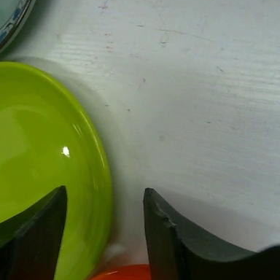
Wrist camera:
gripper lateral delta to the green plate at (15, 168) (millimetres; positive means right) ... -61
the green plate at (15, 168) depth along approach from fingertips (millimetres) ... 33
